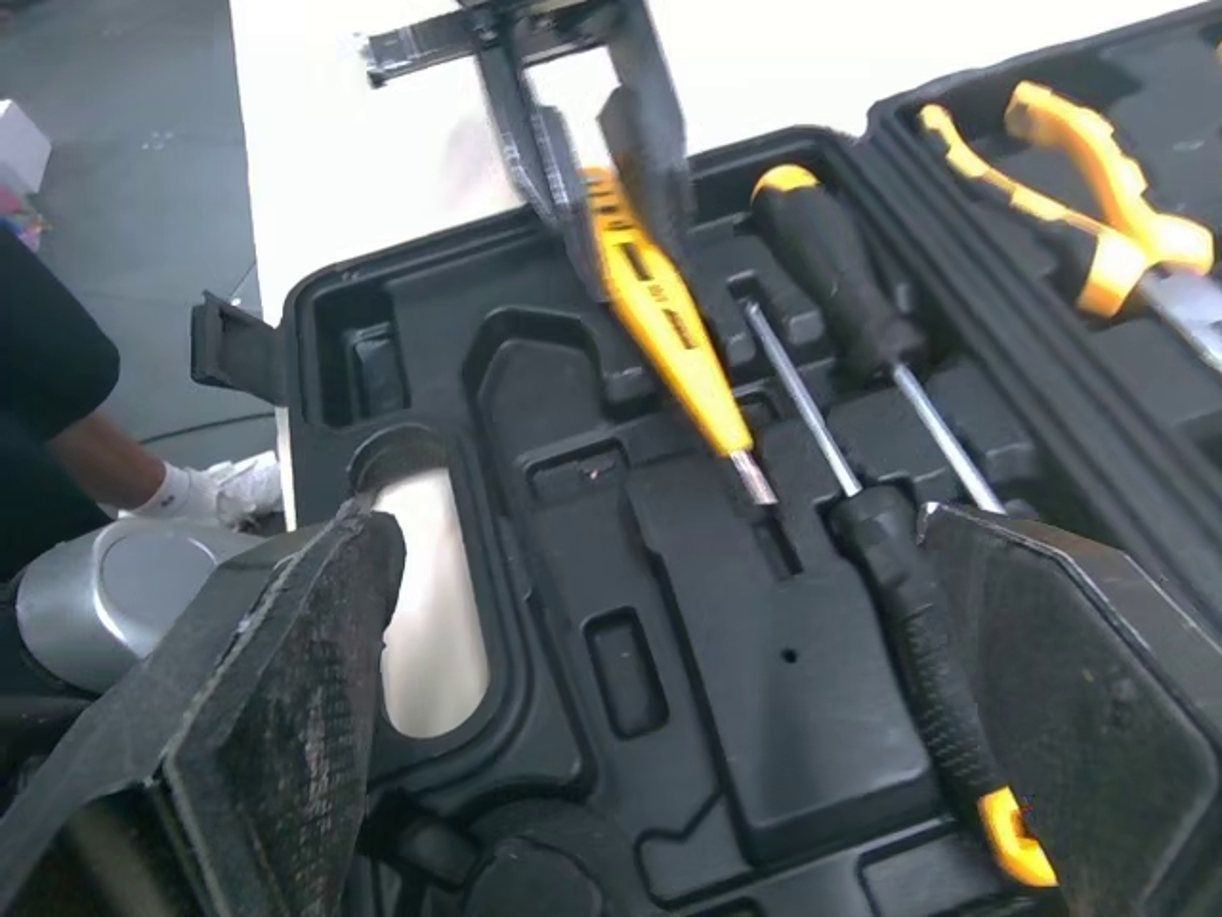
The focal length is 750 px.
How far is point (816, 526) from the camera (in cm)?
17.8
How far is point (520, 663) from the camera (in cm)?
16.5
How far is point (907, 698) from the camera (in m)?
0.155
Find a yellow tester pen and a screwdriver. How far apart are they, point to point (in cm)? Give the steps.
Yellow tester pen: at (652, 300), depth ~ 20.8 cm
Screwdriver: at (804, 224), depth ~ 22.0 cm
Difference across the image ~ 5.2 cm
Depth difference = 22.0 - 20.8 = 1.2 cm
Straight-line distance = sqrt(difference across the image**2 + depth difference**2) = sqrt(5.2**2 + 1.2**2) = 5.3 cm
